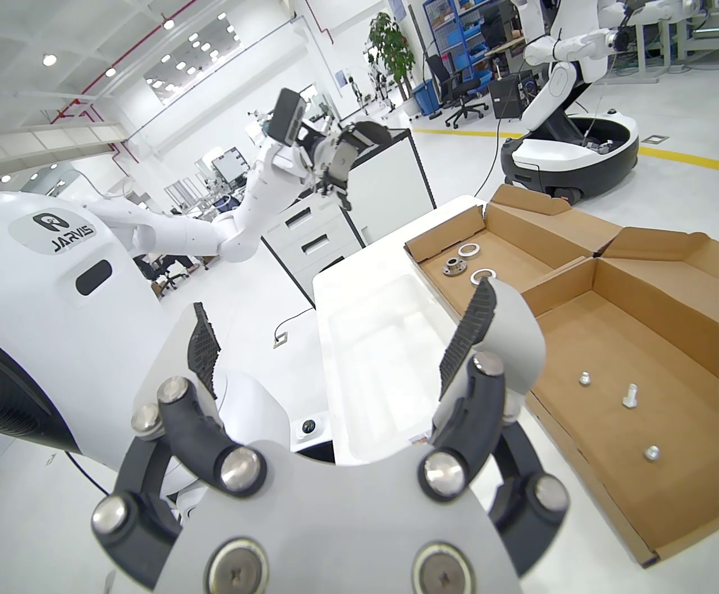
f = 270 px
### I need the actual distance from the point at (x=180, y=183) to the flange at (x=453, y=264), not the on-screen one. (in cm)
~664.7 cm

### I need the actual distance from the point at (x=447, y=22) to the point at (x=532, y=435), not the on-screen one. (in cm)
~613.5 cm

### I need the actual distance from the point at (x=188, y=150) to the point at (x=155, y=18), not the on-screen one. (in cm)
~232.0 cm

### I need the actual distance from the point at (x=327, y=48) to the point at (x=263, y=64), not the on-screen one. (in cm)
~135.1 cm

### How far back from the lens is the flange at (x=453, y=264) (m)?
~0.622 m

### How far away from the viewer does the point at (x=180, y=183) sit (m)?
~5.659 m

